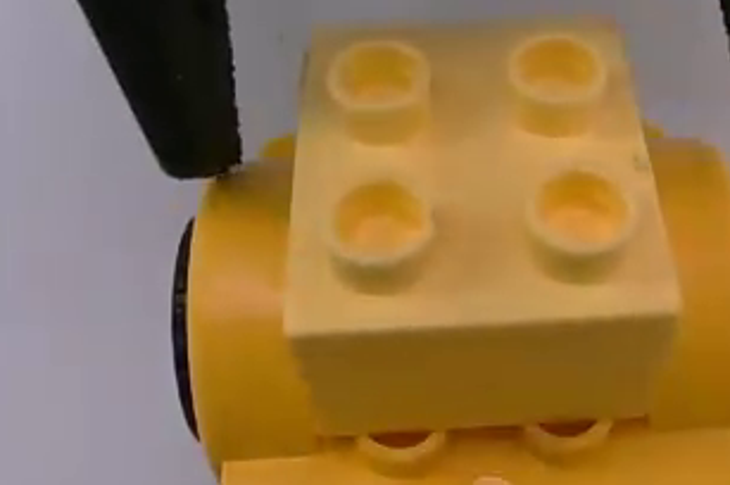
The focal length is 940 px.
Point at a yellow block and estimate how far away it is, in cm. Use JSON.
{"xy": [483, 272], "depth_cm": 7.5}
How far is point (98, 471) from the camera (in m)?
0.11
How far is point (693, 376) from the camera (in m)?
0.09
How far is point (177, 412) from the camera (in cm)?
11.4
